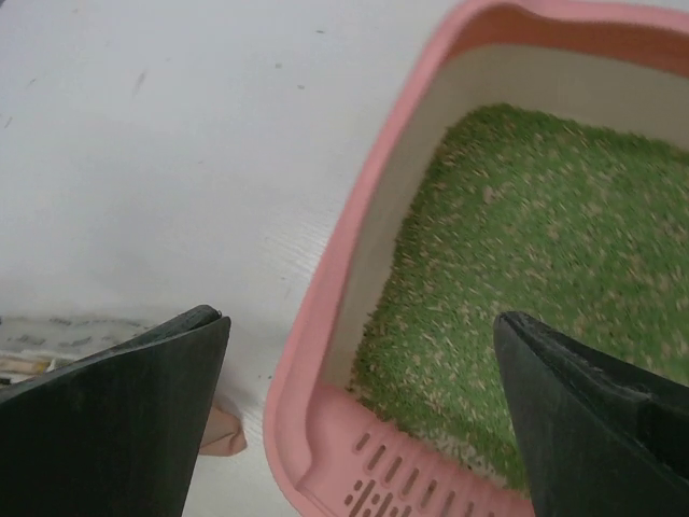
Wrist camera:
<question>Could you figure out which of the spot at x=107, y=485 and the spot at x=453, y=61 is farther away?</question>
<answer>spot at x=453, y=61</answer>
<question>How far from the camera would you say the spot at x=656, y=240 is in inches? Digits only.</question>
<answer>13</answer>
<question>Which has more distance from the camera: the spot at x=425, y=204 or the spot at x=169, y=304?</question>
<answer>spot at x=169, y=304</answer>
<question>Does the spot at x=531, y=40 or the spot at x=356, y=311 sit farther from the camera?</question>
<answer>spot at x=356, y=311</answer>
